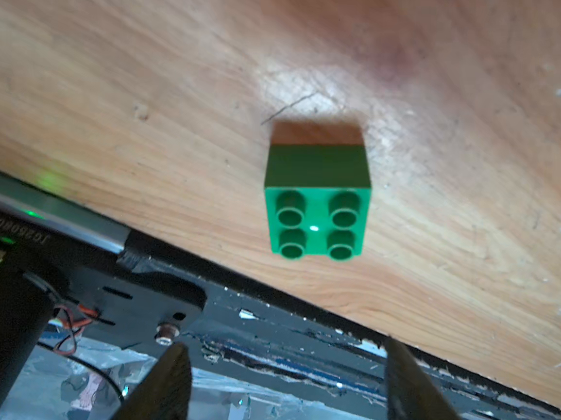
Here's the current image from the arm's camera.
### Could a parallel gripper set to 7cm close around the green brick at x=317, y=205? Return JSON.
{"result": true}

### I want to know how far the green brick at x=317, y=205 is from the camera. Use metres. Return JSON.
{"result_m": 0.10}

